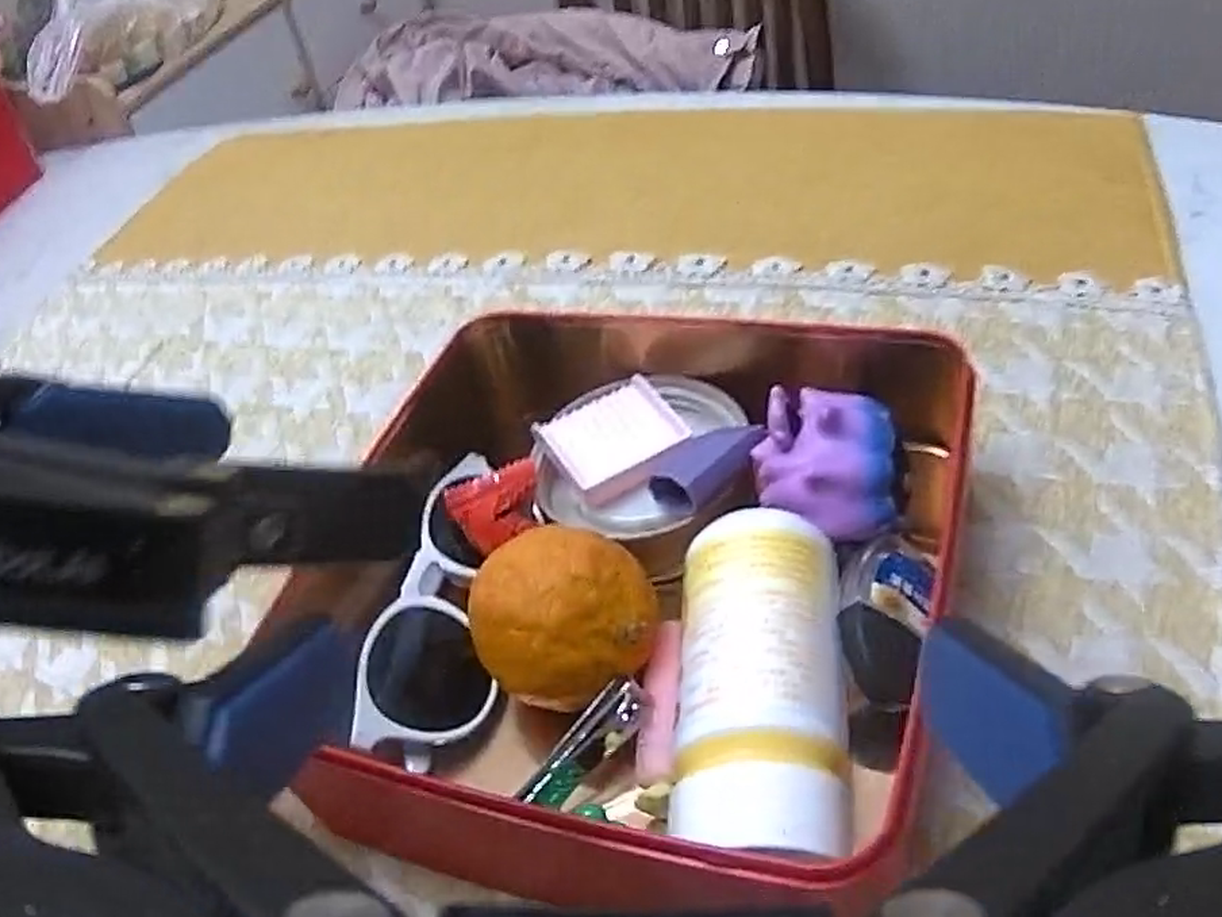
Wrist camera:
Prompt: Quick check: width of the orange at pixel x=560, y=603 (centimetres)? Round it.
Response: 5 centimeters.

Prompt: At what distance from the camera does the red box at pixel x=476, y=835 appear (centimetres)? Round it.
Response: 23 centimeters.

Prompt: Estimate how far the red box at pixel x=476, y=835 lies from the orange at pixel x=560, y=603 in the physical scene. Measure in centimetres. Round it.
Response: 7 centimeters.

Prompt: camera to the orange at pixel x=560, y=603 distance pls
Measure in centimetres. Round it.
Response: 27 centimeters.

